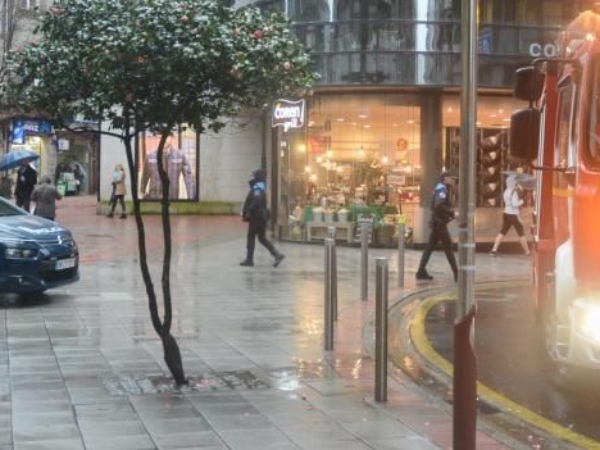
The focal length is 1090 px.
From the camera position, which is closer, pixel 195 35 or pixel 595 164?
pixel 595 164

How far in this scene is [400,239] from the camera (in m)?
15.9

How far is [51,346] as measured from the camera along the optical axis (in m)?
10.8

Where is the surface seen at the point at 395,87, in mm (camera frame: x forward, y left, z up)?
(25861, -2291, 3292)

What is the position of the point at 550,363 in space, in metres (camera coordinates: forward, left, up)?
(9.94, -2.31, -1.28)

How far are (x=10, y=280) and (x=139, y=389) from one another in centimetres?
573

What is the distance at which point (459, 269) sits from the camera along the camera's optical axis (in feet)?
18.8

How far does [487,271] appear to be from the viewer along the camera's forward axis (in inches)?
795

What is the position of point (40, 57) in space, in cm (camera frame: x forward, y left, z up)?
(981, 230, 150)

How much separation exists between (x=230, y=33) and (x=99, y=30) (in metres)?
1.09

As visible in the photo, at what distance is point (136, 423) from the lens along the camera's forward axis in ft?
24.2

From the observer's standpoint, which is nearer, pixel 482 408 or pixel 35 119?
pixel 482 408

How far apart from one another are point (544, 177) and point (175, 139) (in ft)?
106

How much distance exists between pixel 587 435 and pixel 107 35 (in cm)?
500

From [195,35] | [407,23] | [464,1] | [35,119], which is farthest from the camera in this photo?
[407,23]

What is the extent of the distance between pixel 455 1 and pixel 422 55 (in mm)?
1591

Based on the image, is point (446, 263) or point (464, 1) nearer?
point (464, 1)

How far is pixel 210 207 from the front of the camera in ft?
124

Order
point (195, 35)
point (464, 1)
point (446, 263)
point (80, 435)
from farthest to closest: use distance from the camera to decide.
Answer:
1. point (446, 263)
2. point (195, 35)
3. point (80, 435)
4. point (464, 1)

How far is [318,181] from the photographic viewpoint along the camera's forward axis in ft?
89.8

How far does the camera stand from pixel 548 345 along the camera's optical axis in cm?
906

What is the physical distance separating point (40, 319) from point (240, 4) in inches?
713

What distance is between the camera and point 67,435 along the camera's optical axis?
7083 mm
